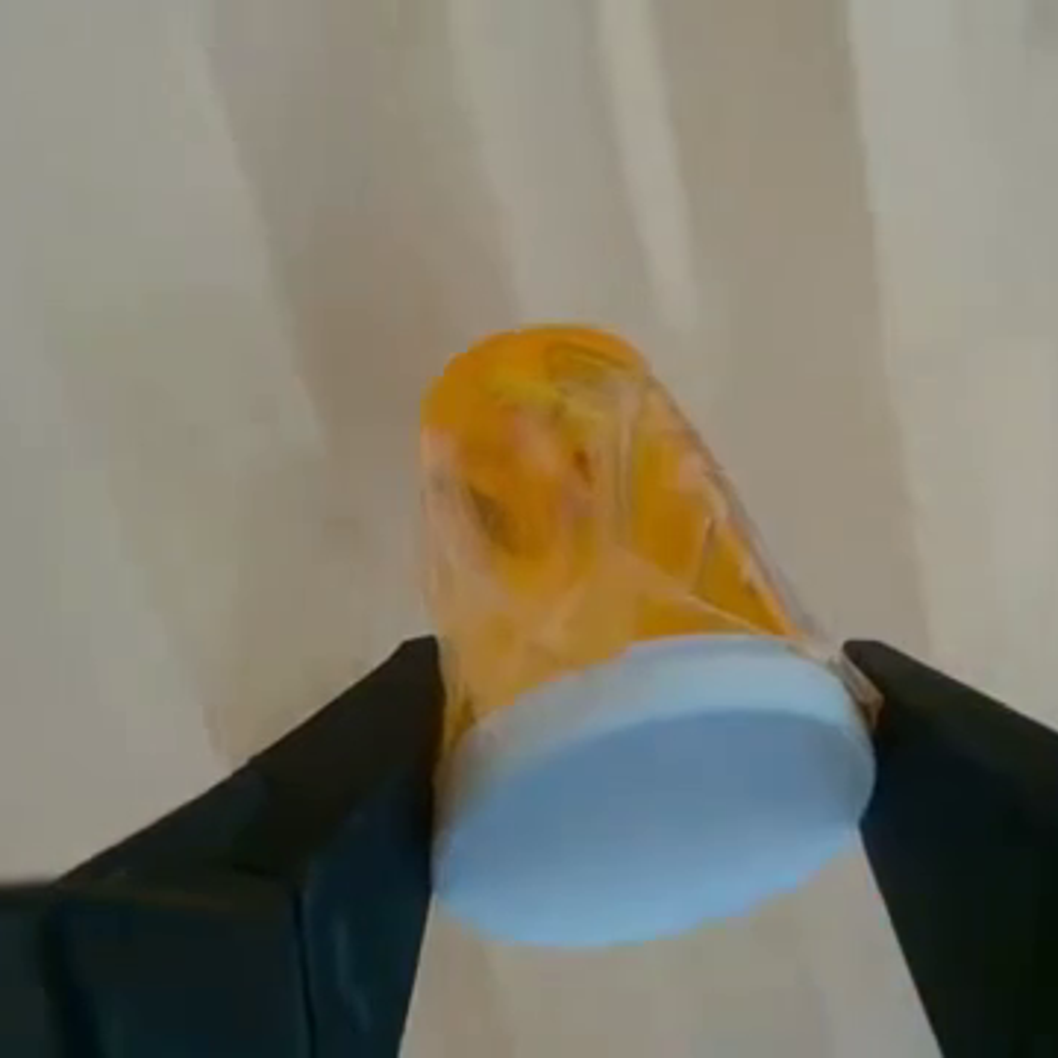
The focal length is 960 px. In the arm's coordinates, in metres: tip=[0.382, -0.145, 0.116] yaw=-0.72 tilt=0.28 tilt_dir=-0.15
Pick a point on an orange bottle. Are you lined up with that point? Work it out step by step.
Orange bottle: pixel (606, 603)
Going straight down, the gripper lands at: (653, 684)
Offset right in the picture ~ -0.010 m
Offset up in the picture ~ 0.015 m
Picture right, in the arm's axes = (cos(yaw), sin(yaw)) = (cos(-0.72), sin(-0.72)) = (0.752, -0.659)
Picture up, in the arm's axes = (-sin(yaw), cos(yaw)) = (0.659, 0.752)
Move = offset right * picture right + offset up * picture up = -0.010 * (0.752, -0.659) + 0.015 * (0.659, 0.752) = (0.002, 0.018) m
Target = tip + move = (0.382, -0.145) + (0.002, 0.018) = (0.384, -0.127) m
Distance to move = sqrt(0.002**2 + 0.018**2) = 0.018 m
Lined up (within 0.02 m)? 0.018 < 0.02, so yes
